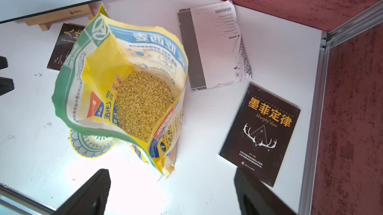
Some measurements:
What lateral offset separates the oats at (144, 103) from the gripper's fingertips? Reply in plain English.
Approximately 6.1cm left.
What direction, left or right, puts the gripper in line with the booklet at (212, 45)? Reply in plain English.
right
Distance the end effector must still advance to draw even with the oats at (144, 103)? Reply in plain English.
About 22.8cm.
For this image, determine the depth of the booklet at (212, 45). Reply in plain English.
It's about 46.2cm away.
